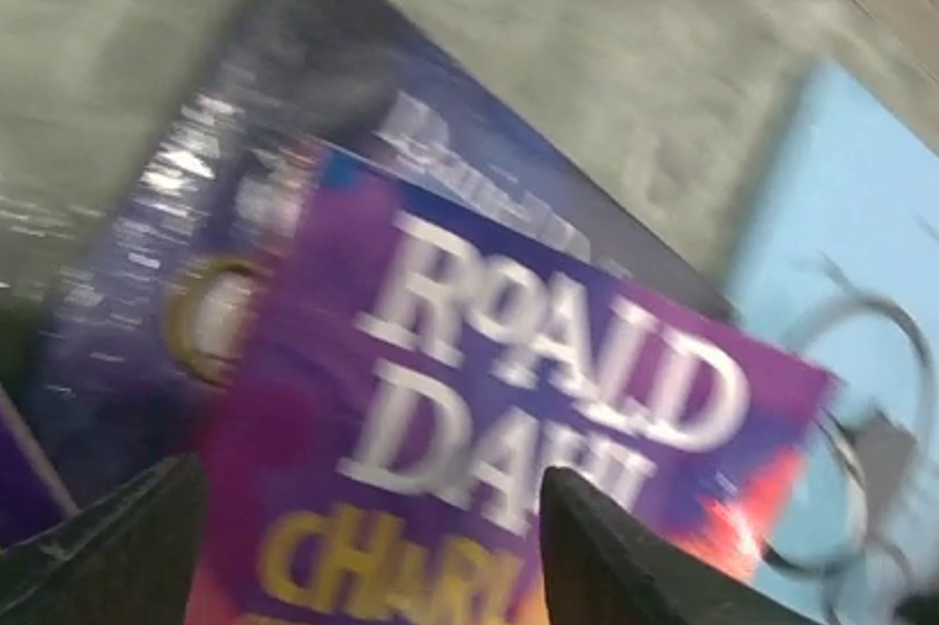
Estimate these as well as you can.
> Gripper to the right of the Roald Dahl book at x=435, y=357? (Y/N)
N
> Looking at this image, would you say the light blue book at x=878, y=267 sits more than 20 inches from the gripper's fingertips in a direct line? (Y/N)
N
> Relative to the light blue book at x=878, y=267, is the Roald Dahl book at x=435, y=357 farther from or closer to the camera?
Closer
